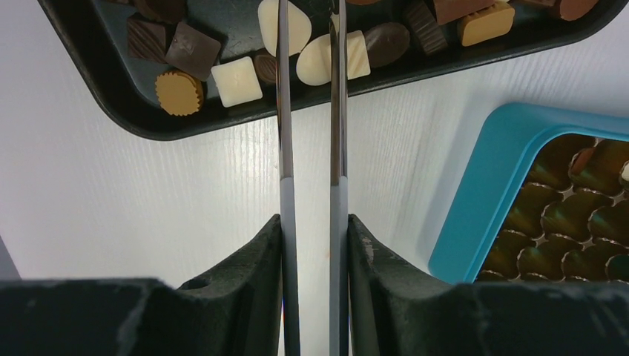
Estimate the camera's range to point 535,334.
1.2 in
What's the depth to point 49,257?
11.1 in
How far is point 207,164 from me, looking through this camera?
9.9 in
